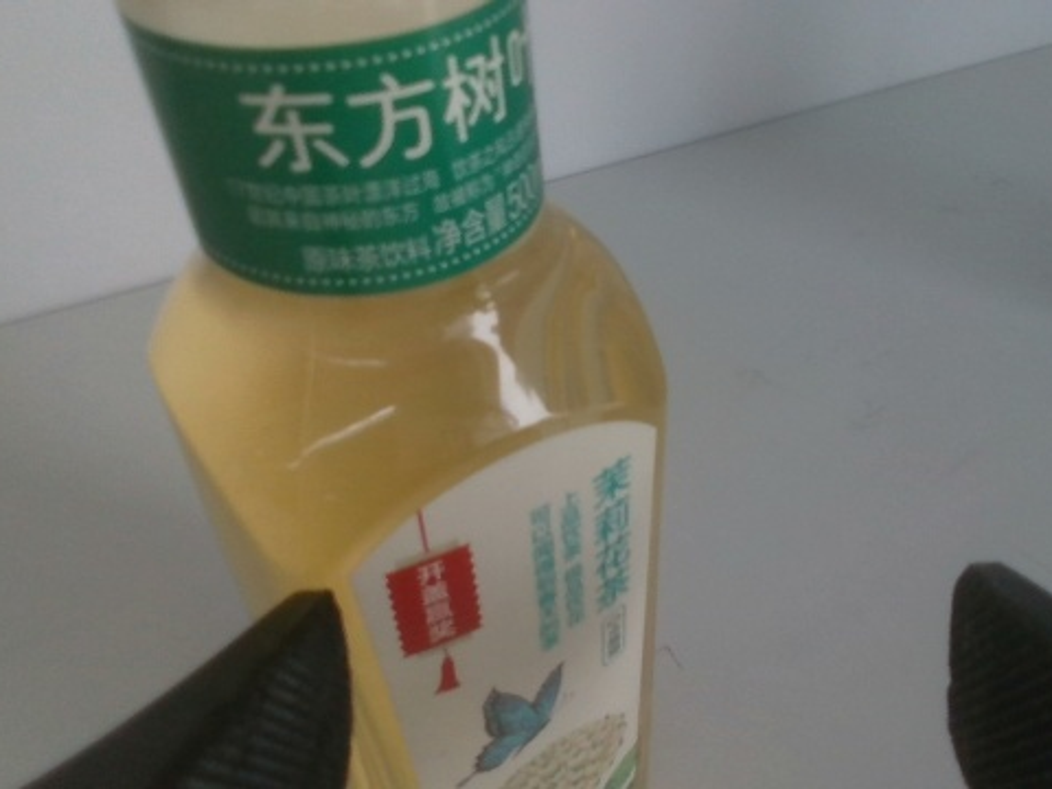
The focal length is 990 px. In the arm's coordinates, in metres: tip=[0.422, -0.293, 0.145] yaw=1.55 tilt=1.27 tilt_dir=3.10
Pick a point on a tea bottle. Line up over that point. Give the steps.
Tea bottle: at (417, 439)
Spot straight below the gripper: below the image
Error right in the image ~ -0.033 m
Error up in the image ~ 0.025 m
Image right, in the arm's axes = (cos(yaw), sin(yaw)) = (cos(1.55), sin(1.55)) = (0.021, 1.000)
Image up, in the arm's axes = (-sin(yaw), cos(yaw)) = (-1.000, 0.021)
Move = error right * image right + error up * image up = -0.033 * (0.021, 1.000) + 0.025 * (-1.000, 0.021) = (-0.026, -0.032) m
New position = tip + move = (0.422, -0.293) + (-0.026, -0.032) = (0.396, -0.325) m
Distance to move = sqrt((-0.026)**2 + (-0.032)**2) = 0.041 m
Lined up to begin with (within 0.02 m)? 0.041 >= 0.02, so no
